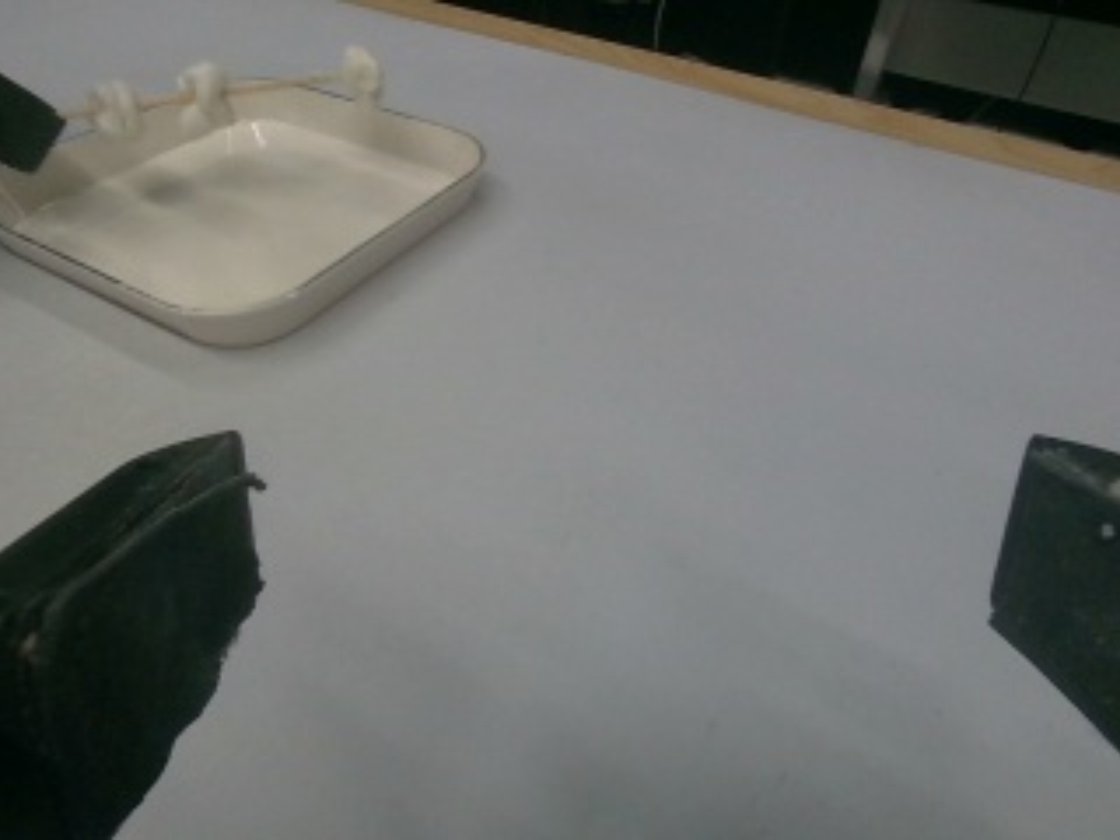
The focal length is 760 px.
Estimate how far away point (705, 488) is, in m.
0.205
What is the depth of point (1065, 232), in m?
0.308
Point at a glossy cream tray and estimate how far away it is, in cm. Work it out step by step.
Pixel: (229, 225)
Edge pixels: (24, 255), (473, 183)
Size in pixels = √((473 - 24)² + (255 - 183)²) = 455 px
Physical size ≈ 15.7 cm
Depth = focal length × physical size / size in pixels = 760 × 15.7 / 455 = 26.2 cm
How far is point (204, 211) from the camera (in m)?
0.299
